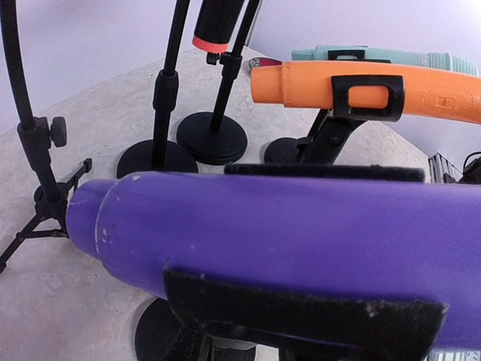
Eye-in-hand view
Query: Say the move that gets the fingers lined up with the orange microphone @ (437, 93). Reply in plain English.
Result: 12.0 centimeters to the right and 8.0 centimeters up, roughly.
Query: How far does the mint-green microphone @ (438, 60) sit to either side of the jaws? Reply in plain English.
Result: That's 20.9 centimeters to the right.
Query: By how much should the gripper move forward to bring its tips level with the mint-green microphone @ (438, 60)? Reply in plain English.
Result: About 17.8 centimeters along the axis.
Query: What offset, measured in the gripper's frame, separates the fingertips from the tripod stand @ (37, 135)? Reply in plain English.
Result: 14.0 centimeters to the left, 5.2 centimeters up and 8.1 centimeters forward to reach the tripod stand @ (37, 135).
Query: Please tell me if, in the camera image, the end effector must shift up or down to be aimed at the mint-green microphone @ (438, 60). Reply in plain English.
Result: Up in the wrist-cam view.
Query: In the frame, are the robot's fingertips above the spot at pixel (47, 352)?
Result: Yes.
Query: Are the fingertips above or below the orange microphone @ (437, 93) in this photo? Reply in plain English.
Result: The fingertips appear below the orange microphone @ (437, 93) in the photo.
